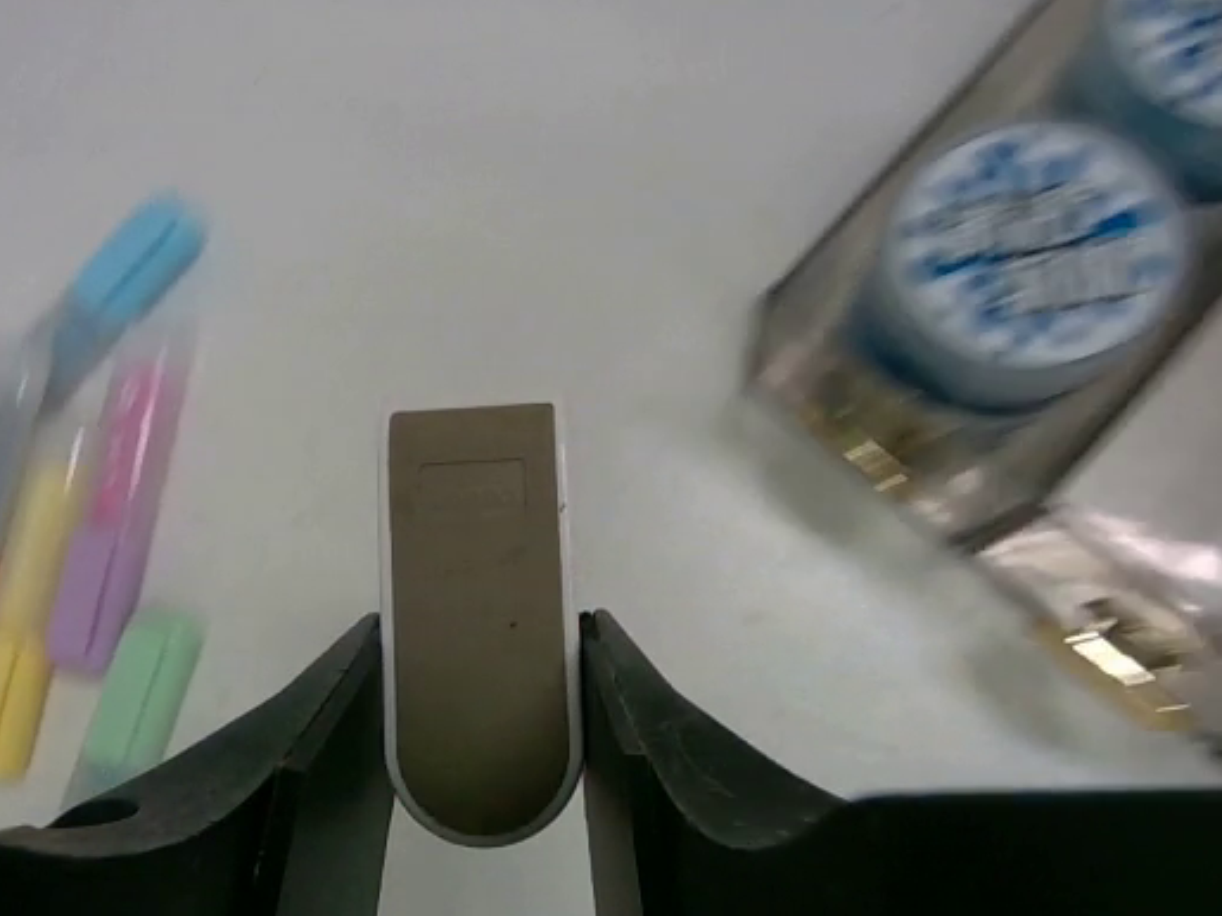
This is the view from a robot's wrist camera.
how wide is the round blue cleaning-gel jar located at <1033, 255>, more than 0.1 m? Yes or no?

no

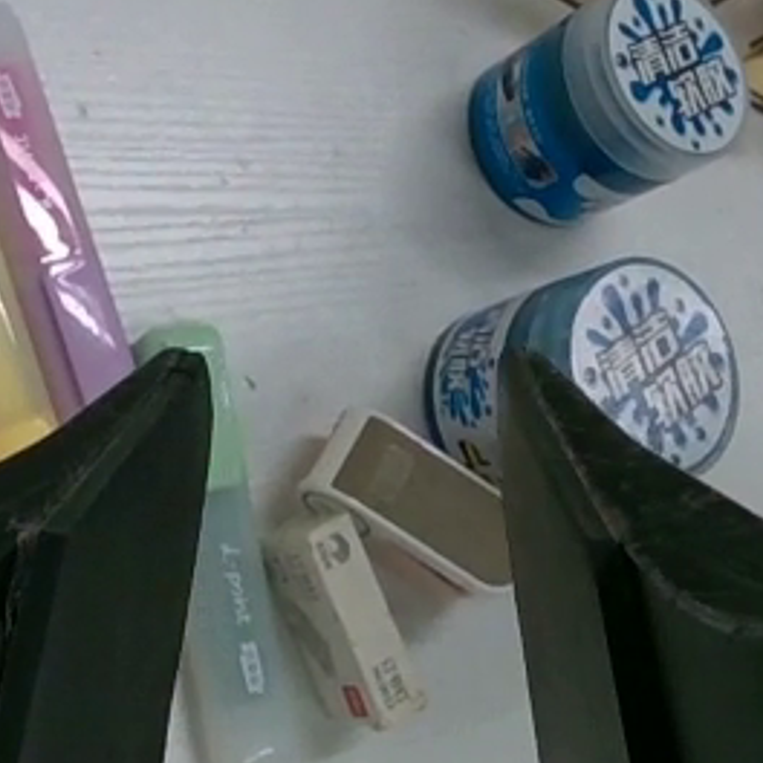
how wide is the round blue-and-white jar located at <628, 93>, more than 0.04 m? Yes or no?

yes

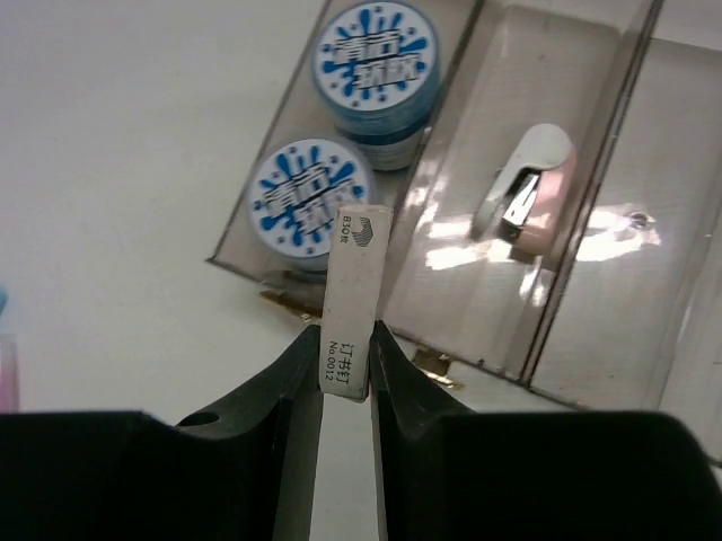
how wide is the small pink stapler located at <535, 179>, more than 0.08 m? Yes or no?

no

